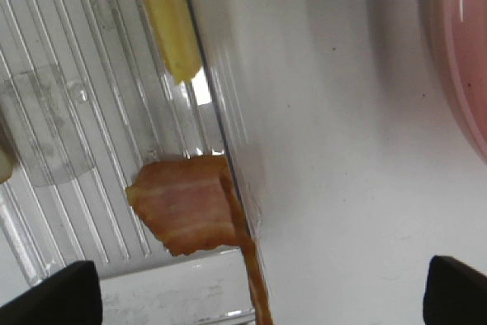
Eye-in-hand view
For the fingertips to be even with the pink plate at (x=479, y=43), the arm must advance three inches.
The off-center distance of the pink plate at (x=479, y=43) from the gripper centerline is four inches to the right.
